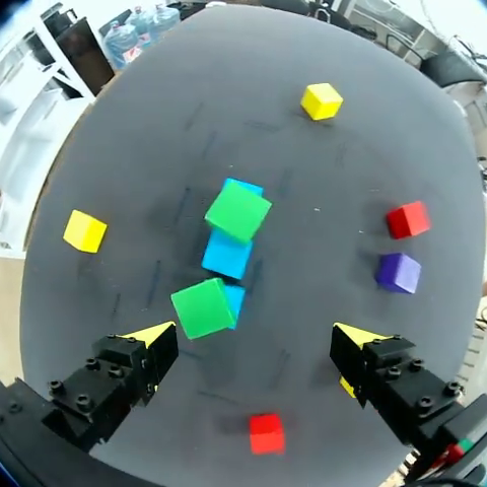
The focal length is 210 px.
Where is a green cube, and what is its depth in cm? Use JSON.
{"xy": [201, 304], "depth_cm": 11.8}
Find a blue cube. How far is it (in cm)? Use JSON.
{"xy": [235, 293], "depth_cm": 14.8}
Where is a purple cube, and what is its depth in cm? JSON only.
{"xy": [398, 274], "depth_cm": 15.6}
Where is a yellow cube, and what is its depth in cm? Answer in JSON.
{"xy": [321, 101], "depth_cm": 17.5}
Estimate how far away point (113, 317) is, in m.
0.168
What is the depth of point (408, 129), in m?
0.215
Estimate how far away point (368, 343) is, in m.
0.071
